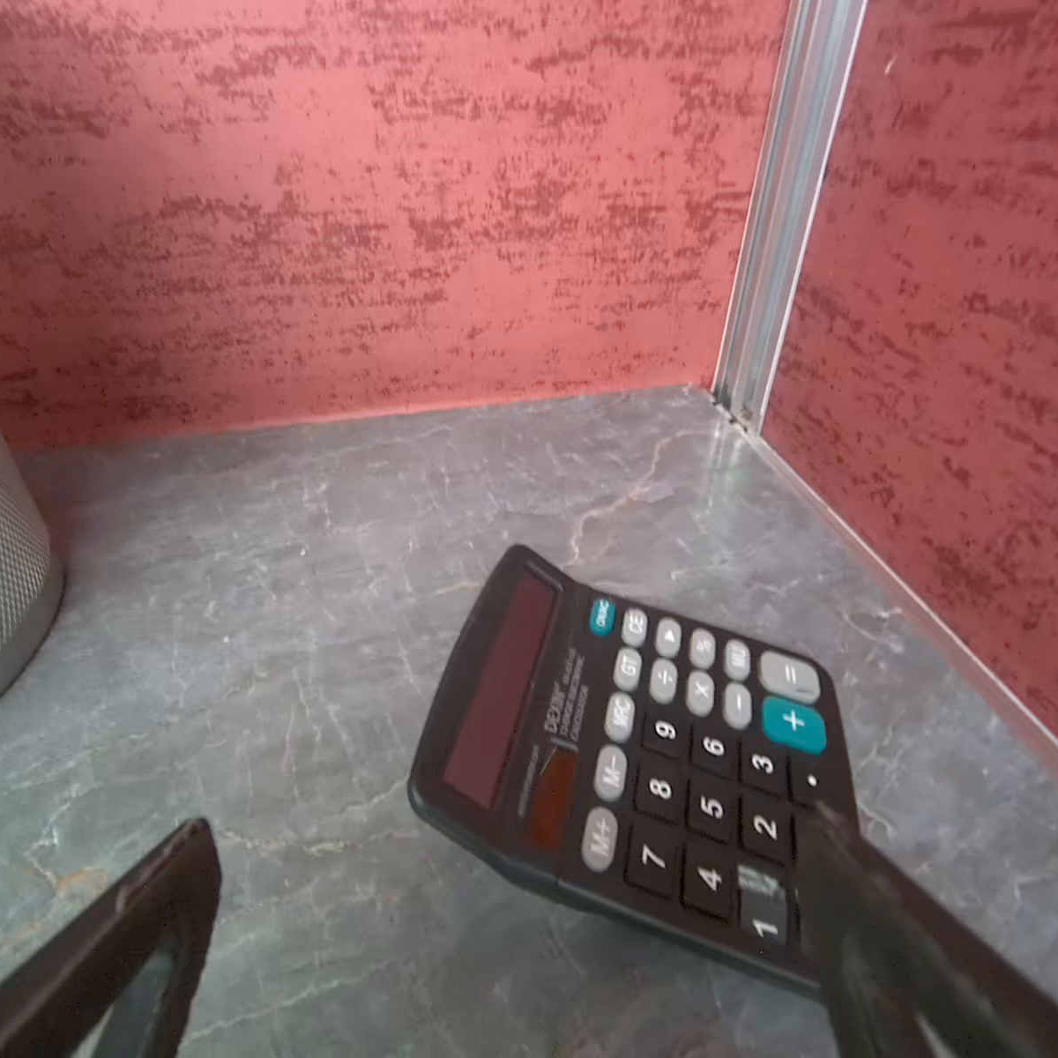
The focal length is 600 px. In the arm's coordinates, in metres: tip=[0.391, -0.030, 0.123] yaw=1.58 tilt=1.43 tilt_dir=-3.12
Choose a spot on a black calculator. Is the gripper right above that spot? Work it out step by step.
Black calculator: at (633, 760)
Where the gripper would land: below the image
Error right in the image ≈ 0.045 m
Error up in the image ≈ 0.074 m
Image right, in the arm's axes = (cos(yaw), sin(yaw)) = (cos(1.58), sin(1.58)) = (-0.009, 1.000)
Image up, in the arm's axes = (-sin(yaw), cos(yaw)) = (-1.000, -0.009)
Move = error right × image right + error up × image up = 0.045 × (-0.009, 1.000) + 0.074 × (-1.000, -0.009) = (-0.074, 0.044) m
New position = tip + move = (0.391, -0.030) + (-0.074, 0.044) = (0.317, 0.014) m
Distance to move = √((-0.074)² + 0.044²) = 0.086 m
Lined up (within 0.02 m)? 0.086 ≥ 0.02, so no
